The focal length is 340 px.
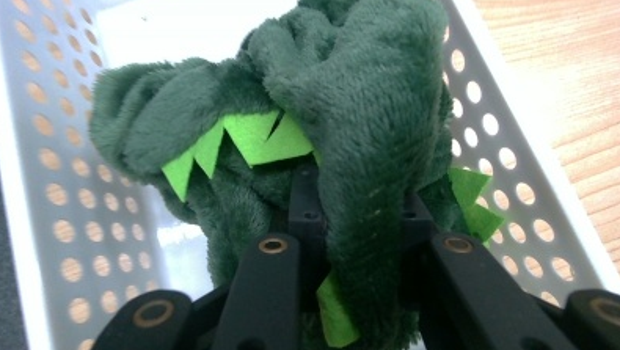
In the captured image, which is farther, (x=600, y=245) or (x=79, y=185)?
(x=79, y=185)

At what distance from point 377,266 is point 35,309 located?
0.103 metres

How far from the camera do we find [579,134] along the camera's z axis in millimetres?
189

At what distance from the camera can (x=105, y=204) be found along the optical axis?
150 millimetres

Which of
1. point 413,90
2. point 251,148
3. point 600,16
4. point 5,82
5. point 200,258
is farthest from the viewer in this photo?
point 600,16

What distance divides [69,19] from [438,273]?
206 millimetres

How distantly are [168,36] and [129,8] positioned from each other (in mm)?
31

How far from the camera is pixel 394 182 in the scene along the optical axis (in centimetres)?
7.7

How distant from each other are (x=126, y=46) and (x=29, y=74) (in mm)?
78

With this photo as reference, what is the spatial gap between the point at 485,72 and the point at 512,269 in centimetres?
8.4

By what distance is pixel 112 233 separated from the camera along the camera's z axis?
5.78 inches

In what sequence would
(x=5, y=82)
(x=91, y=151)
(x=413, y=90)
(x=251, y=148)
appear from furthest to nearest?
(x=91, y=151)
(x=5, y=82)
(x=251, y=148)
(x=413, y=90)

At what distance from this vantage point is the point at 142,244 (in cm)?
16.5

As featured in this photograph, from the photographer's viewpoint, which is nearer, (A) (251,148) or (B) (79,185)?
(A) (251,148)

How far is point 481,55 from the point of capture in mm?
118

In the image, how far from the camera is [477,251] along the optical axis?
7.0cm

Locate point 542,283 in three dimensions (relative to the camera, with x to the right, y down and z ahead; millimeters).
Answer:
(88, 41, 129)

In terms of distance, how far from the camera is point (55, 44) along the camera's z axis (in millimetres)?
153

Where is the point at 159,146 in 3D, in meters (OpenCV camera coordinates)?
(-0.043, -0.008, 0.097)

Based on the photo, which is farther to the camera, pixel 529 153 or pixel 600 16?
pixel 600 16

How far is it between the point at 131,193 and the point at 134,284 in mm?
47

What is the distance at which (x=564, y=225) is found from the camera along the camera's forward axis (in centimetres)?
10.9

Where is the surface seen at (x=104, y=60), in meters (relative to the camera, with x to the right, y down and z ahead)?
(-0.116, -0.065, 0.192)
